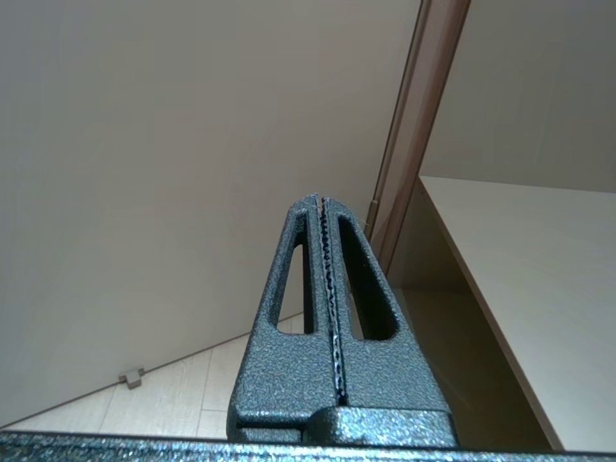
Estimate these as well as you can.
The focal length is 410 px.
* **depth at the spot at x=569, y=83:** 773 mm
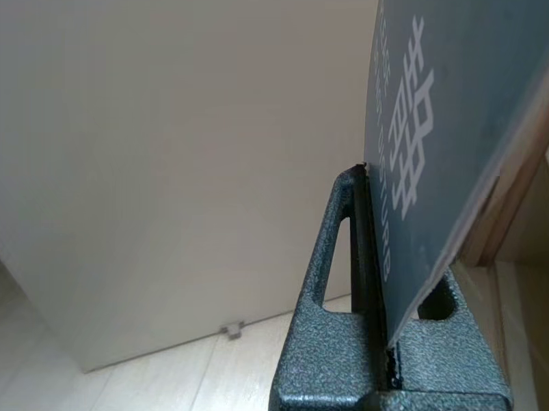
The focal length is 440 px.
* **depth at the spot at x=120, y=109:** 599 mm
